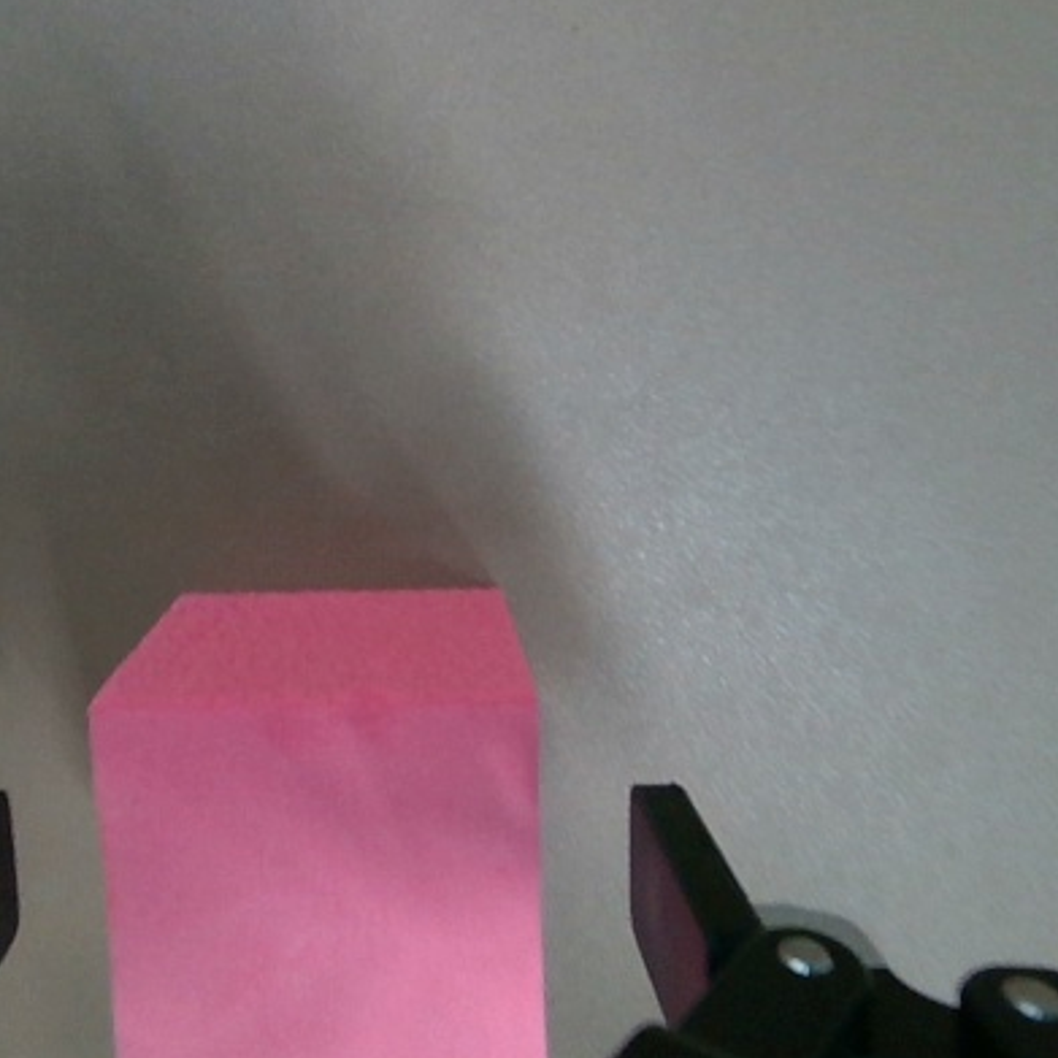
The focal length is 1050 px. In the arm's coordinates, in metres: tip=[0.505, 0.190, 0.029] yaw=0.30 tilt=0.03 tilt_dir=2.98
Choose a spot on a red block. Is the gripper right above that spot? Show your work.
Red block: pixel (323, 826)
Going straight down, the gripper lands at: (324, 802)
Gap right in the image ≈ 0.002 m
Gap up in the image ≈ 0.011 m, ignoring height (the point only appears below the landing spot because of the viewpoint)
Image right, in the arm's axes = (cos(yaw), sin(yaw)) = (cos(0.30), sin(0.30)) = (0.955, 0.296)
Image up, in the arm's axes = (-sin(yaw), cos(yaw)) = (-0.296, 0.955)
Move = gap right · image right + gap up · image up = 0.002 · (0.955, 0.296) + 0.011 · (-0.296, 0.955) = (-0.001, 0.011) m
Goal = tip + move = (0.505, 0.190) + (-0.001, 0.011) = (0.504, 0.201) m
Distance to move = √((-0.001)² + 0.011²) = 0.011 m
Lined up (within 0.02 m)? 0.011 < 0.02, so yes
